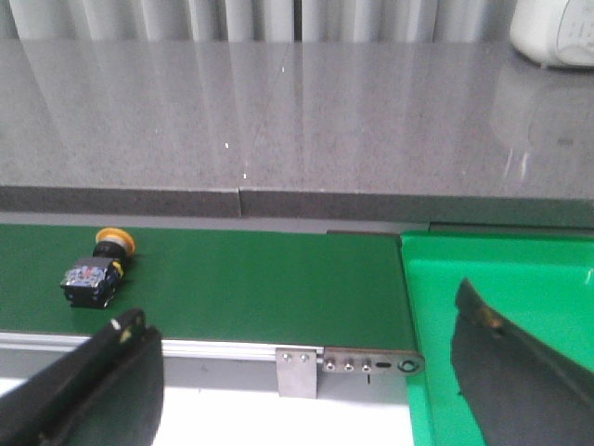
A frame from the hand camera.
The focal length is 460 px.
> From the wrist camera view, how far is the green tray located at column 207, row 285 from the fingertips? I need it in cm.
About 32.8 cm.
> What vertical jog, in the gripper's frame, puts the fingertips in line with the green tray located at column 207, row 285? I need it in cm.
Down 14.5 cm.
